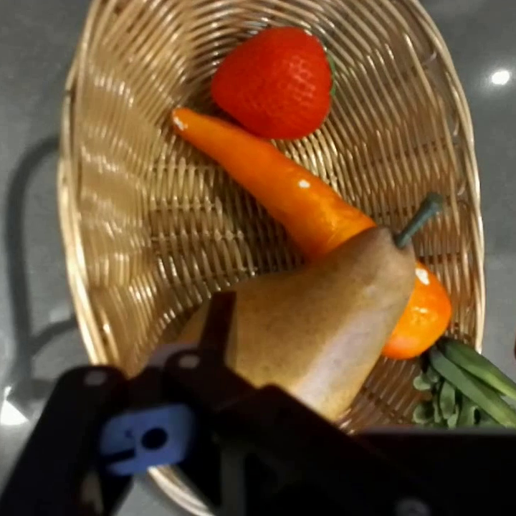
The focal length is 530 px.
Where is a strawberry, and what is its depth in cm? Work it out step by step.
Position in the image: (276, 82)
Opposite edges: (211, 82), (332, 82)
Apparent size = 332 - 211 = 121 px
True size ≈ 4.7 cm
Distance from the camera = focal length * true size / apparent size = 530 * 4.7 / 121 = 20.6 cm
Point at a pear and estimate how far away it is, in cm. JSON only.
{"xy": [319, 309], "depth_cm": 16.4}
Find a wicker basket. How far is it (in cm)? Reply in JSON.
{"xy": [111, 180], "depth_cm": 19.2}
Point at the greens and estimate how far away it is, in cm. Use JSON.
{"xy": [469, 390], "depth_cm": 20.4}
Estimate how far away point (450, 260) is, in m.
0.224
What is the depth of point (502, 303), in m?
0.299
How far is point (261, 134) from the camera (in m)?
0.213
